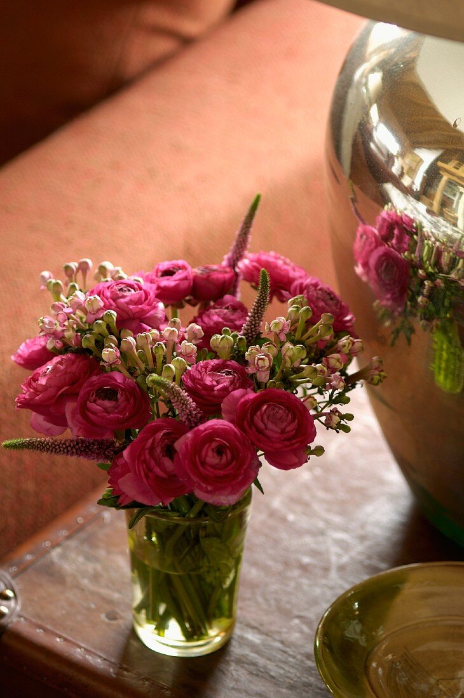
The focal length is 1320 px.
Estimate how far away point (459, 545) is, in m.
1.017
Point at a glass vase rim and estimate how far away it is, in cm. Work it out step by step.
Location: (196, 519)
Opposite edges: (127, 518), (250, 504)
Apparent span = √((250 − 127)² + (518 − 504)²) = 124 px
Real span ≈ 7.9 cm
Depth = focal length × real span / apparent span = 1320 × 7.9 / 124 = 84.1 cm
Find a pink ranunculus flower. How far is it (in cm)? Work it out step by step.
Location: (217, 462)
Opposite edges: (195, 427), (239, 497)
Apparent span = √((239 − 195)² + (497 − 427)²) = 83 px
Real span ≈ 4.8 cm
Depth = focal length × real span / apparent span = 1320 × 4.8 / 83 = 76.3 cm
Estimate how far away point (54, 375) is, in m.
0.801
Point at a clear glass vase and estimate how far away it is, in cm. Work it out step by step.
Location: (187, 578)
Opposite edges: (170, 653), (208, 507)
Apparent span = √((208 − 170)² + (653 − 507)²) = 151 px
Real span ≈ 10.1 cm
Depth = focal length × real span / apparent span = 1320 × 10.1 / 151 = 88.3 cm
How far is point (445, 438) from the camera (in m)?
0.924
